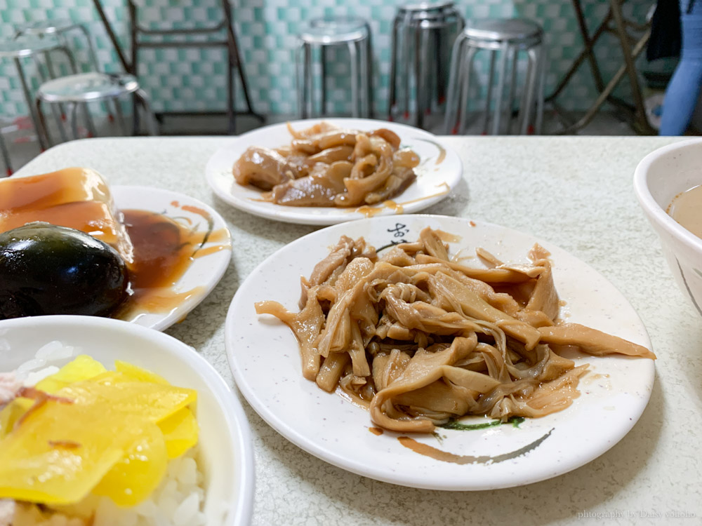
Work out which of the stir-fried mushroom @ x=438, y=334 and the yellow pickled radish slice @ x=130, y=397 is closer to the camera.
The yellow pickled radish slice is closer.
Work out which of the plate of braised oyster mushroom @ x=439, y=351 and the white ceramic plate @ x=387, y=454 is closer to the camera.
The white ceramic plate is closer.
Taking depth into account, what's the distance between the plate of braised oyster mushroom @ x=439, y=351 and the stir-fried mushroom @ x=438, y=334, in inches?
0.4 in or so.
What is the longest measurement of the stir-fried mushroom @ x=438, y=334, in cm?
17.9 cm, roughly.
